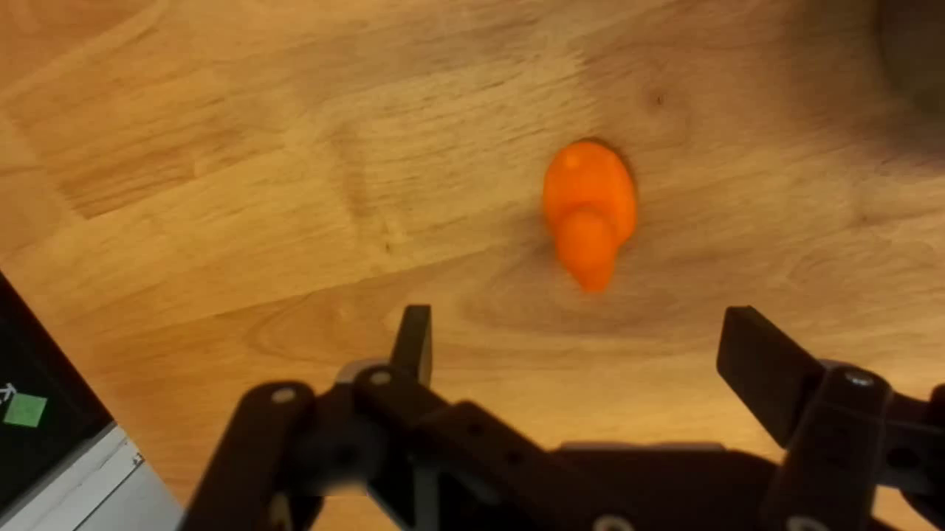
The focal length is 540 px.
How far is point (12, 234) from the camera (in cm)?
33.8
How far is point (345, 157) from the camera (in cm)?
25.7
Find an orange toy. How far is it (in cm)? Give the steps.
Pixel: (588, 200)
Edge pixels: (571, 145), (612, 273)
Apparent size = sqrt((612 - 571)^2 + (273 - 145)^2) = 134 px
Physical size: about 5.2 cm
Depth = focal length * physical size / apparent size = 540 * 5.2 / 134 = 21.0 cm
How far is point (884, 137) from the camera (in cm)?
19.8
